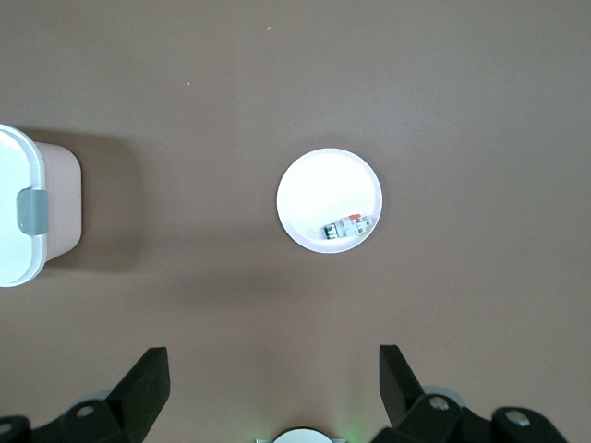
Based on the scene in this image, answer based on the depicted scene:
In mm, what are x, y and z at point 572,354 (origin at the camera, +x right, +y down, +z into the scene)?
(526, 252, 677)

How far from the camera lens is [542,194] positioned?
24.80 inches

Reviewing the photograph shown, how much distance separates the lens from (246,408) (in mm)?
717

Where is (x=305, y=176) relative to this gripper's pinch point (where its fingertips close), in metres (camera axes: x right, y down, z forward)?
(0.024, -0.142, 0.471)

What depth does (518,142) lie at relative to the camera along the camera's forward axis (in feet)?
2.025

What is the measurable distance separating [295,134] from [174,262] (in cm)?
32.6

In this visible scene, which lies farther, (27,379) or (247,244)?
(27,379)

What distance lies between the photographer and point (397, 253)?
656mm

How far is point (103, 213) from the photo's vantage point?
66.2 centimetres

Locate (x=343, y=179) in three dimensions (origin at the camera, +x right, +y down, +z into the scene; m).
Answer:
(0.080, -0.077, 0.633)

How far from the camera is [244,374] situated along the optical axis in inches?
27.75

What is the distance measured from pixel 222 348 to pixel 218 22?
23.39 inches

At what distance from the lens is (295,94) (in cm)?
61.7

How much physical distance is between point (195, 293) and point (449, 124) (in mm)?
554

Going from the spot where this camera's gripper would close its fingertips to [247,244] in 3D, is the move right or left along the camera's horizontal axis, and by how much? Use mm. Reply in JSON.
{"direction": "left", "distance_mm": 83}

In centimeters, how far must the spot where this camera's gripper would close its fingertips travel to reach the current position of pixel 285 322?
53.7

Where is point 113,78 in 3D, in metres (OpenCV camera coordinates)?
(-0.324, -0.253, 0.623)

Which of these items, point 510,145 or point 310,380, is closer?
point 510,145

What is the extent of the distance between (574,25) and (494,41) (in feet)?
0.420

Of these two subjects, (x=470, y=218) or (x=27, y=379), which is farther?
(x=27, y=379)

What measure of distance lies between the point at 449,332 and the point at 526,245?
0.213m

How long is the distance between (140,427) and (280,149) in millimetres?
549

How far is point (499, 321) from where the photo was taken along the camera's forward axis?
670 mm

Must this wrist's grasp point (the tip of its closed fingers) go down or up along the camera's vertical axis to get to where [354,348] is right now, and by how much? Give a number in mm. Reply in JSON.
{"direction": "down", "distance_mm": 183}

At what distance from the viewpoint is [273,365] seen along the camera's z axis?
0.700 meters
